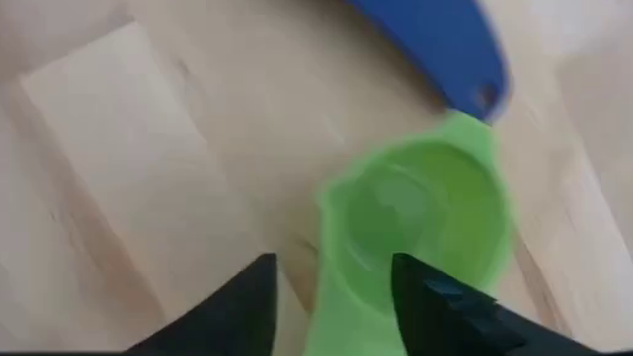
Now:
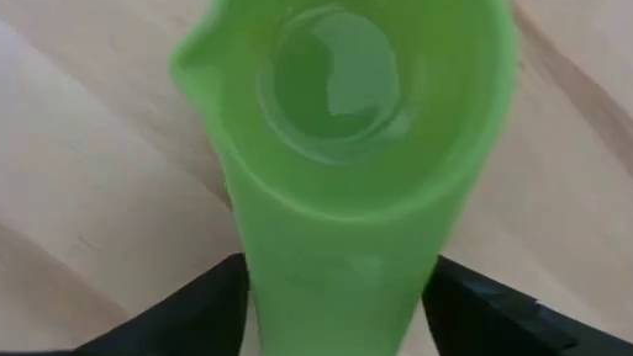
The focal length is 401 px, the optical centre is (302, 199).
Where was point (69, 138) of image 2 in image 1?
[191, 191]
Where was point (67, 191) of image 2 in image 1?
[173, 229]
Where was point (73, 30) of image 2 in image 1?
[226, 118]
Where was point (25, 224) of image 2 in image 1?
[129, 244]
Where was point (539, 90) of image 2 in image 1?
[508, 262]
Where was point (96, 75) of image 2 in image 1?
[230, 154]
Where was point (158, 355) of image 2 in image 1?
on the gripper
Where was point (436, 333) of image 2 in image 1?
on the gripper
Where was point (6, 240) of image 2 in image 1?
[109, 251]
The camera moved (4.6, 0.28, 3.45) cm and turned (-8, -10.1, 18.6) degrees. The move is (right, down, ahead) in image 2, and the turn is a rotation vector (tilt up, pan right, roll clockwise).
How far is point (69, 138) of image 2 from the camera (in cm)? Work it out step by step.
Match in image 1: (191, 191)
Lens distortion: small
With the camera's turn undone = (191, 191) rotated by (8, 10.1, -18.6) degrees = (257, 160)
Shift in x = 257 − 69 = 188 px
Pixels from centre = 257 − 302 = -45 px
Depth = (focal length × move right − pixels from centre × move ahead) ÷ shift = (401 × 4.6 − (-45) × 3.45) ÷ 188 = (1844.6 − (-155.25)) ÷ 188 = 1999.85 ÷ 188 = 10.6 cm
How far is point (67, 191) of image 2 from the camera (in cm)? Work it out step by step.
Match in image 1: (173, 229)
Lens distortion: small
With the camera's turn undone = (173, 229) rotated by (8, 10.1, -18.6) degrees = (254, 200)
Shift in x = 254 − 67 = 187 px
Pixels from centre = 254 − 302 = -48 px
Depth = (focal length × move right − pixels from centre × move ahead) ÷ shift = (401 × 4.6 − (-48) × 3.45) ÷ 187 = (1844.6 − (-165.6)) ÷ 187 = 2010.2 ÷ 187 = 10.7 cm
